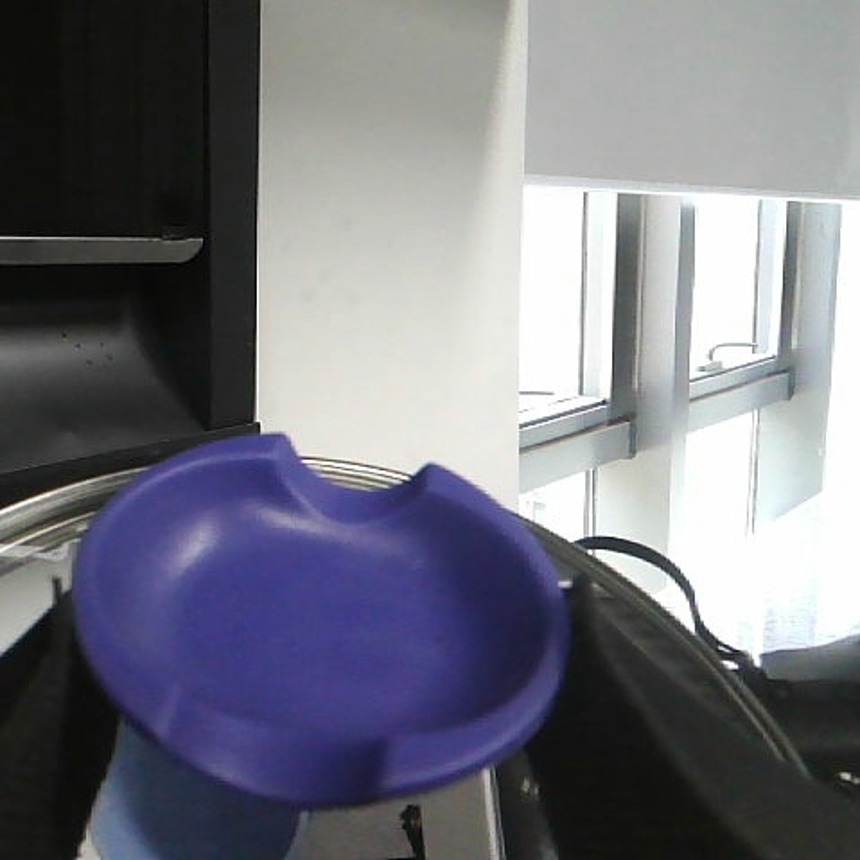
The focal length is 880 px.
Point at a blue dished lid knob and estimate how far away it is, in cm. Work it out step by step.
Location: (324, 643)
Opposite edges: (75, 578), (561, 673)
Apparent span = √((561 - 75)² + (673 - 578)²) = 495 px
Actual span ≈ 5.7 cm
Depth = focal length × actual span / apparent span = 880 × 5.7 / 495 = 10.1 cm
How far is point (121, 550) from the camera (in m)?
0.112
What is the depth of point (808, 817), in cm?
6.8
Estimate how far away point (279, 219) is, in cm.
59.3
